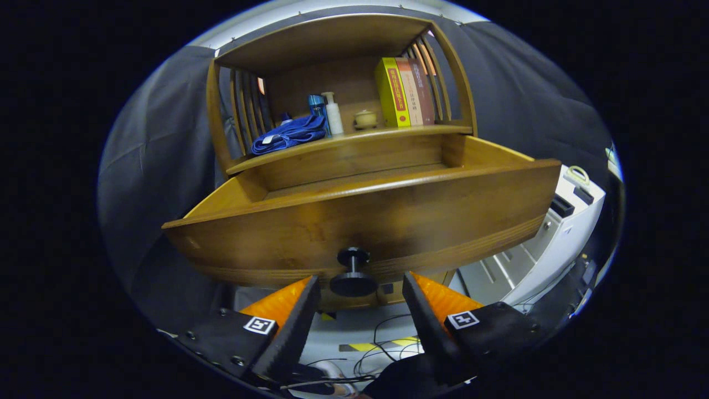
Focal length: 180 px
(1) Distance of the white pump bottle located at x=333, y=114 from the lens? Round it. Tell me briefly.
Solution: About 0.55 m from the camera.
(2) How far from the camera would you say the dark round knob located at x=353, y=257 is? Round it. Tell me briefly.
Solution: Looks like 0.15 m.
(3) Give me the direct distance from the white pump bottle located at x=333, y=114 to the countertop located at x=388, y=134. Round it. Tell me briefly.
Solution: Straight line: 0.35 m.
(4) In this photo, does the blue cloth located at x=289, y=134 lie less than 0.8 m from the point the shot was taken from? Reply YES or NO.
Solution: YES.
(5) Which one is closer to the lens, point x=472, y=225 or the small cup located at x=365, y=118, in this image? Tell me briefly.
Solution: Point x=472, y=225 is in front.
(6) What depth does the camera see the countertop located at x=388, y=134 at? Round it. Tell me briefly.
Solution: Maybe 0.30 m.
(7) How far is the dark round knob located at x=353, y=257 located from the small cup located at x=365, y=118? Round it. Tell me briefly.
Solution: Roughly 0.54 m in a straight line.
